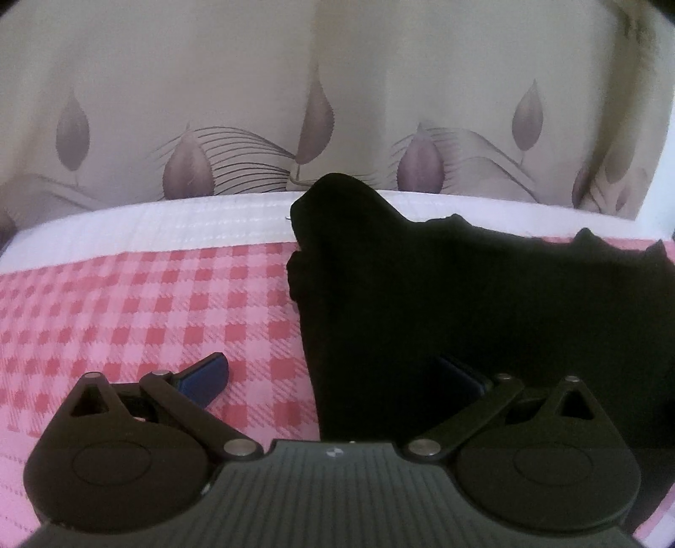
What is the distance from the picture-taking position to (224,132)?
266mm

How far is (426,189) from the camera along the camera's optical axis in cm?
33.5

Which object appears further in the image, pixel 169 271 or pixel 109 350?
pixel 169 271

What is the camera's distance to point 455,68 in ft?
0.794

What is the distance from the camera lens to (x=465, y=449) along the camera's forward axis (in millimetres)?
58

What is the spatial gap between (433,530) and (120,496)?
0.056 meters

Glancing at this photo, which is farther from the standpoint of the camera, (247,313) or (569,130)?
(569,130)

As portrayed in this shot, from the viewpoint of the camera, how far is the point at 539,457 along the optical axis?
48 millimetres

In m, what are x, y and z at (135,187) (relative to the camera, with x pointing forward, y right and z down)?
(0.285, -0.218, -0.102)

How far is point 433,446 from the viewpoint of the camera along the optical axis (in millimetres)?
62

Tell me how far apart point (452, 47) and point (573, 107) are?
0.630 feet

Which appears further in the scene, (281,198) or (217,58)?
(281,198)

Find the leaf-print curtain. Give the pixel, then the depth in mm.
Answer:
(211,106), 246 mm

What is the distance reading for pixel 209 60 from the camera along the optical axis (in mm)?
215

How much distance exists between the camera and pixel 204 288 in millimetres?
205

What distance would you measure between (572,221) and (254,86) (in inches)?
16.05

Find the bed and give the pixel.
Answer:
(148, 295)

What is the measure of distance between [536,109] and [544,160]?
73mm

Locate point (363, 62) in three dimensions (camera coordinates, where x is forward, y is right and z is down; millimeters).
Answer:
(230, 25, -192)
